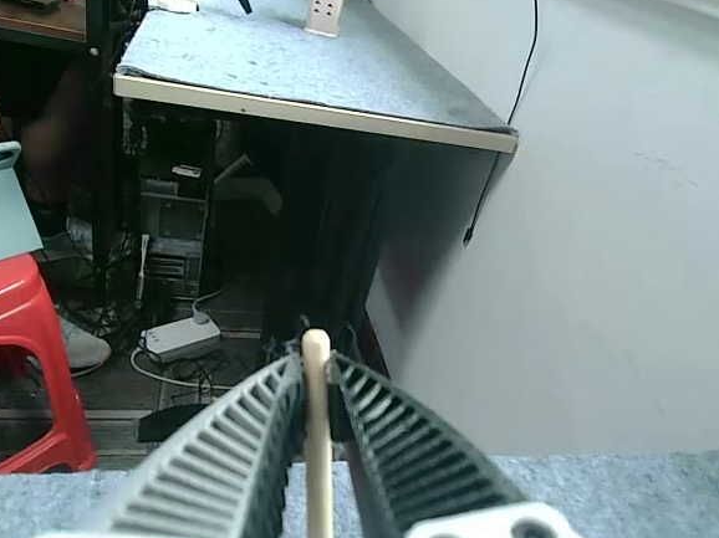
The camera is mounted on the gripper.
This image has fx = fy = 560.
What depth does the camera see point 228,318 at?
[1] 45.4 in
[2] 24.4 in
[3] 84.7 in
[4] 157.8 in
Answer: [1] 45.4 in
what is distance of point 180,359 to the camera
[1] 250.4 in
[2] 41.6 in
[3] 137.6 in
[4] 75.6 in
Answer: [2] 41.6 in
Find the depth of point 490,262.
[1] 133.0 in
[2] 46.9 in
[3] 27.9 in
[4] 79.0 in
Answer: [3] 27.9 in
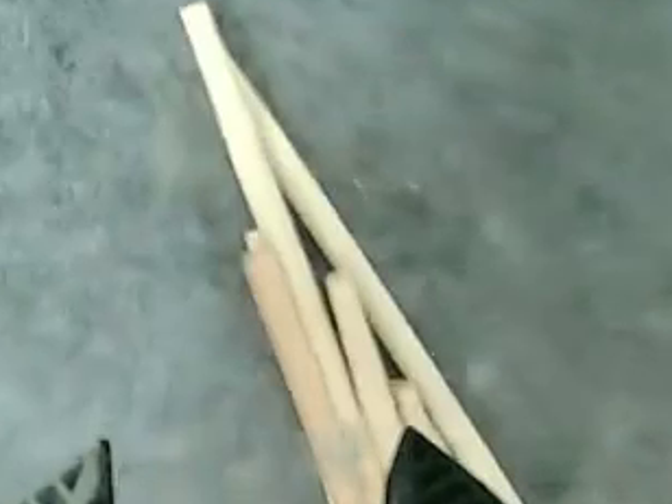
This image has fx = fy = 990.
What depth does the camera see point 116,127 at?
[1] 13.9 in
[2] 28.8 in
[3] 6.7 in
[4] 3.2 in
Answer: [3] 6.7 in
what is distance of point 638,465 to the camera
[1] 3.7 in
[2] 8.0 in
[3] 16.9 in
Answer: [2] 8.0 in
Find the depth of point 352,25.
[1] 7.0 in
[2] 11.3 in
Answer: [1] 7.0 in
